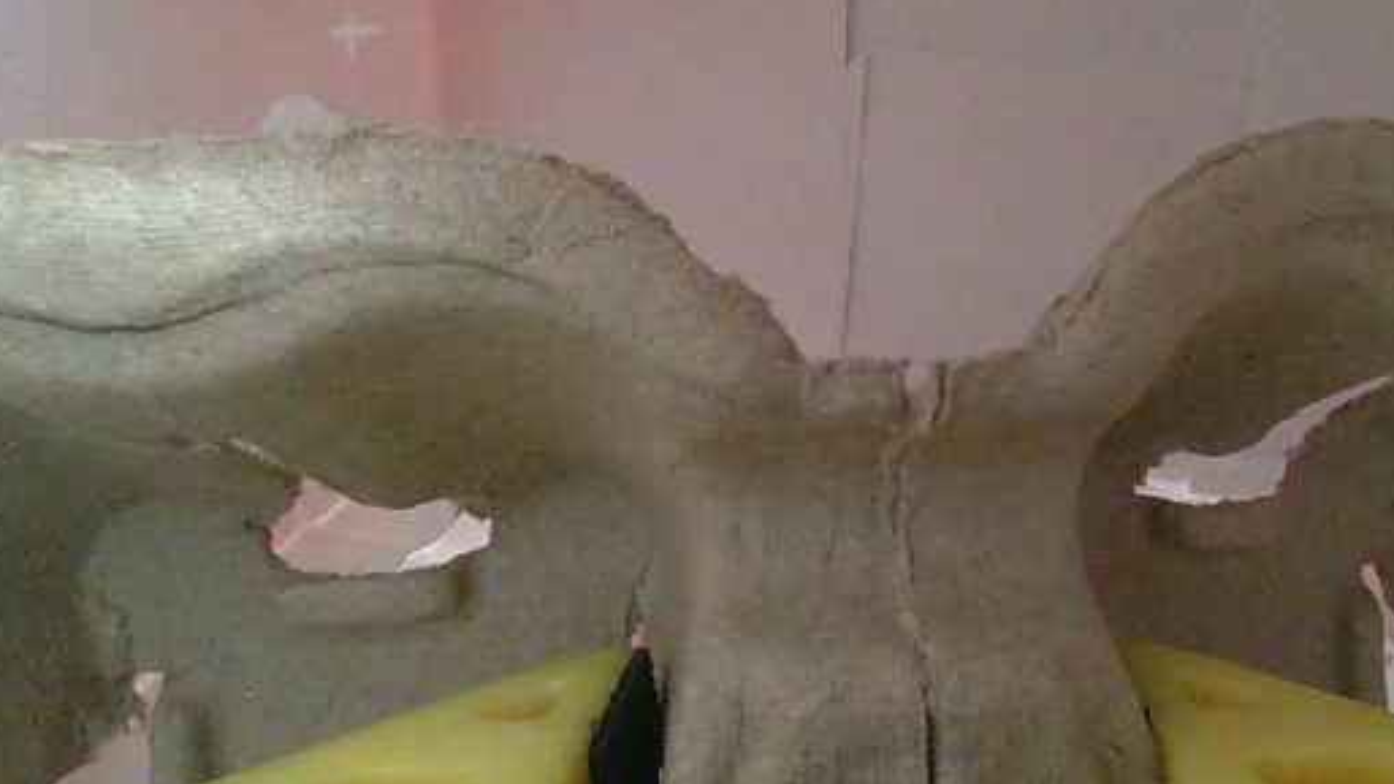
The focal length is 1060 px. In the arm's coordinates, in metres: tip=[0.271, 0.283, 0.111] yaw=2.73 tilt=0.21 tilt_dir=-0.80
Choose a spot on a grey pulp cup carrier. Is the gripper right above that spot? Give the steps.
Grey pulp cup carrier: pixel (890, 533)
Spot straight below the gripper: (973, 296)
Gap right in the picture ≈ 0.004 m
Gap up in the picture ≈ 0.025 m (as if seen from straight overhead; perspective puts the point's pixel below the landing spot)
Picture right, in the arm's axes = (cos(yaw), sin(yaw)) = (cos(2.73), sin(2.73)) = (-0.916, 0.400)
Picture up, in the arm's axes = (-sin(yaw), cos(yaw)) = (-0.400, -0.916)
Move = gap right * picture right + gap up * picture up = 0.004 * (-0.916, 0.400) + 0.025 * (-0.400, -0.916) = (-0.014, -0.021) m
Goal = tip + move = (0.271, 0.283) + (-0.014, -0.021) = (0.257, 0.262) m
Distance to move = sqrt((-0.014)^2 + (-0.021)^2) = 0.025 m
Lined up (within 0.02 m)? 0.025 >= 0.02, so no
